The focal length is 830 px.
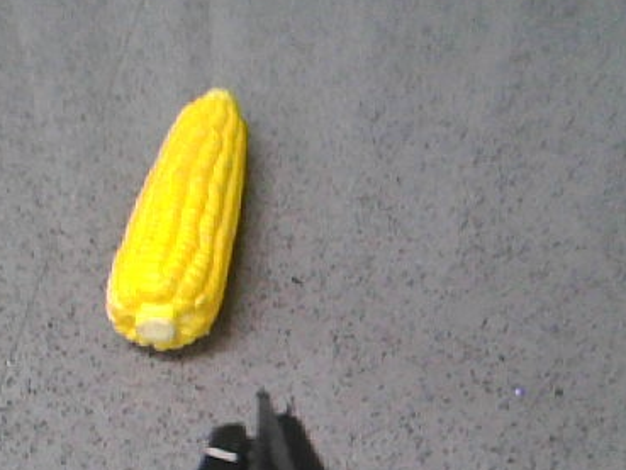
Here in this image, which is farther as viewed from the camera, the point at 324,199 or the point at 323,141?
the point at 323,141

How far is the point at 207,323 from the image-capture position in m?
0.351

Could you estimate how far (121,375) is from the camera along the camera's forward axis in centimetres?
35.4

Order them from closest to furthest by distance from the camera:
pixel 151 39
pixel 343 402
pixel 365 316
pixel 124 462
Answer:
pixel 124 462 → pixel 343 402 → pixel 365 316 → pixel 151 39

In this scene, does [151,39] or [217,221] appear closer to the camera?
[217,221]

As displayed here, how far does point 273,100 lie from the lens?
1.679 ft

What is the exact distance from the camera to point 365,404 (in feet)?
1.156

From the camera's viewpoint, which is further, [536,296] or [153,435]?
[536,296]

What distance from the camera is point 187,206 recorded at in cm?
37.0

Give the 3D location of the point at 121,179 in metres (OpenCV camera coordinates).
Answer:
(-0.104, -0.031, 0.449)

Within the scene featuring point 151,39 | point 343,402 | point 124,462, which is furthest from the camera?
point 151,39

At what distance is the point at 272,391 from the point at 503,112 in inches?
9.87

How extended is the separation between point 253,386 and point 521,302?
13.5cm

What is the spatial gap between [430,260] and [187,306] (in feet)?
0.446

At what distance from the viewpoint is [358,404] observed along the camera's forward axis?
13.86 inches

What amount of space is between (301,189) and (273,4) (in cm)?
20.5

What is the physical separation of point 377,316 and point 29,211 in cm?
18.7

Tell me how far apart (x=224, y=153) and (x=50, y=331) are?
119mm

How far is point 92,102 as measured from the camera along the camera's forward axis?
1.638 feet

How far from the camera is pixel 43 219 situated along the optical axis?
0.421 metres

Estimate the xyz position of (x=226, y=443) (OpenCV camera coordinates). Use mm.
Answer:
(-11, 26, 104)

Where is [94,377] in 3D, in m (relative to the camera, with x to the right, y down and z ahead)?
(-0.094, 0.061, 0.352)

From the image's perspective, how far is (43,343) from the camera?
0.363 m
